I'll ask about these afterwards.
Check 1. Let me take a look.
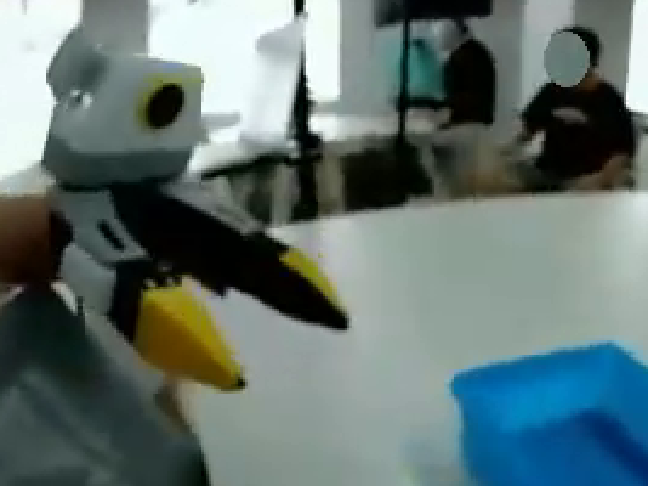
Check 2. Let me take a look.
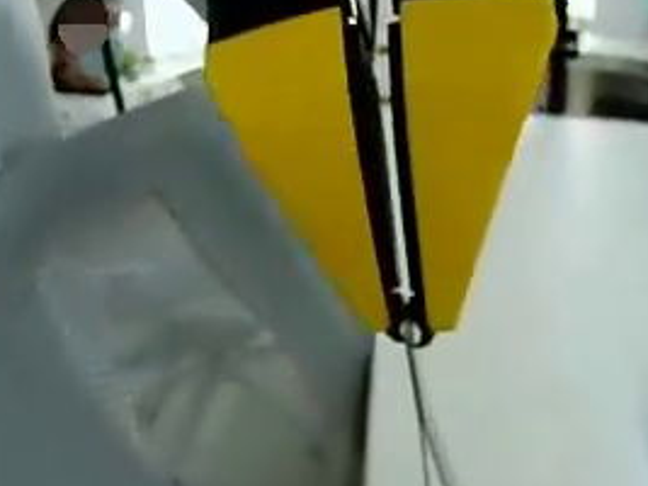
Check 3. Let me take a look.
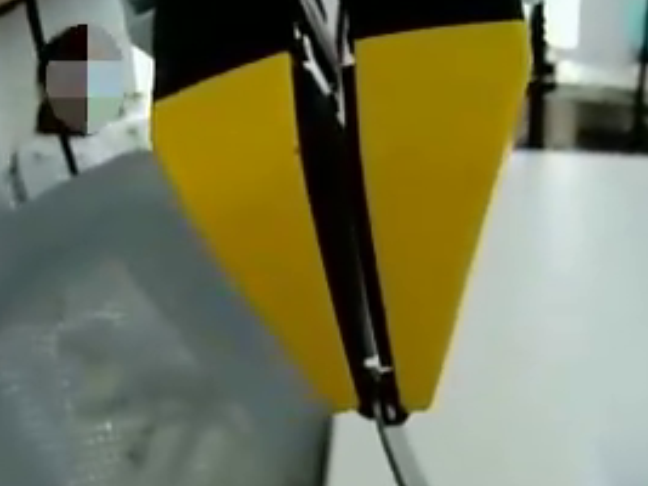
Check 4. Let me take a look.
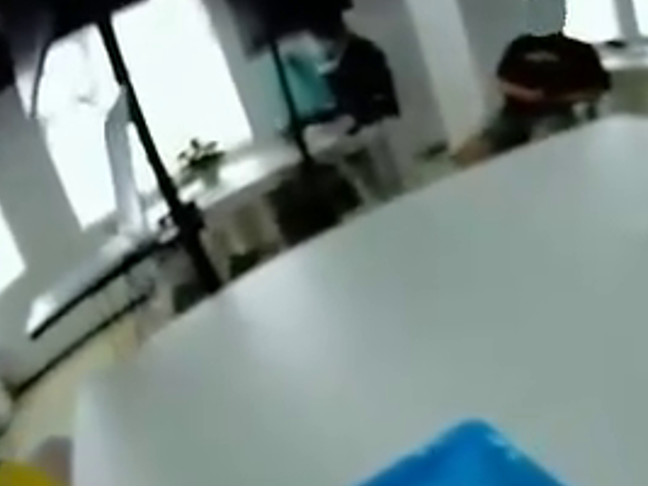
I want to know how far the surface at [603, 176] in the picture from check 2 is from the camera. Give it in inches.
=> About 17.7 inches
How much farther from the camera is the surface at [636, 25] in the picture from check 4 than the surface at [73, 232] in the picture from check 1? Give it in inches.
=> 174.7 inches
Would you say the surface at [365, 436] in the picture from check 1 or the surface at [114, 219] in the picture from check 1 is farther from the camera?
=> The surface at [365, 436] in the picture from check 1
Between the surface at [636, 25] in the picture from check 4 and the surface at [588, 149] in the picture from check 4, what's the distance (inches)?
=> About 209.1 inches
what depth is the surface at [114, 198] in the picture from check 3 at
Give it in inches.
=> About 8.3 inches
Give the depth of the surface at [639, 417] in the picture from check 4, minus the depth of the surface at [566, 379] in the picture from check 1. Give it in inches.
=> -2.6 inches
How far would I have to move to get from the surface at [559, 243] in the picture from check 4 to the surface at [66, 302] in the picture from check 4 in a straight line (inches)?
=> About 27.4 inches
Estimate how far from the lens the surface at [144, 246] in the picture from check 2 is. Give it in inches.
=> About 8.0 inches
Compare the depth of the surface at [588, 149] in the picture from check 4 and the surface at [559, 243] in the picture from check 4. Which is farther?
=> The surface at [588, 149] in the picture from check 4
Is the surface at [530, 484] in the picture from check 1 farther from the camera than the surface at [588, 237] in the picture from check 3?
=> Nope
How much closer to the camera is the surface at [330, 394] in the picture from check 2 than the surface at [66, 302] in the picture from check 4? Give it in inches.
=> 19.7 inches
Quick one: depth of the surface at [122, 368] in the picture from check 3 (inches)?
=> About 7.8 inches
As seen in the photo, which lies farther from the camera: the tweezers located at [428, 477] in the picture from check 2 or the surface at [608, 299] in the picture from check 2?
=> The surface at [608, 299] in the picture from check 2
